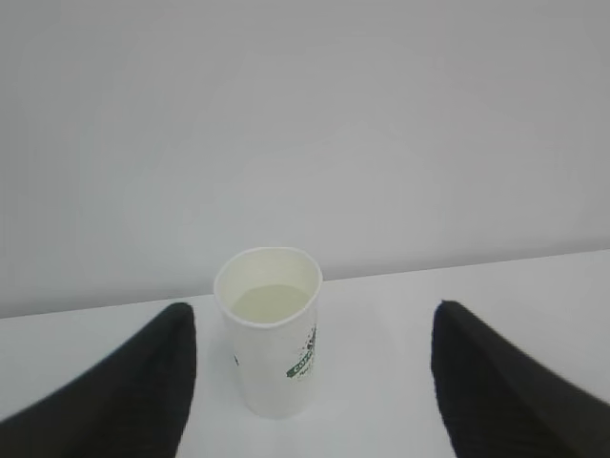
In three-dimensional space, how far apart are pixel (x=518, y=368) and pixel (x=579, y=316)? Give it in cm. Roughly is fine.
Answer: 45cm
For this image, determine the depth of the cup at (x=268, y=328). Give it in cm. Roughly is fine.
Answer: 30cm
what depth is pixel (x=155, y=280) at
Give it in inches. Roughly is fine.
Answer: 21in
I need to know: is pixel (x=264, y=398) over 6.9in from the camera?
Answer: yes
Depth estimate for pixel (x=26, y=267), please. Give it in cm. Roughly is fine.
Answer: 49cm
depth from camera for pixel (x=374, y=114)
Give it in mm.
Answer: 440mm
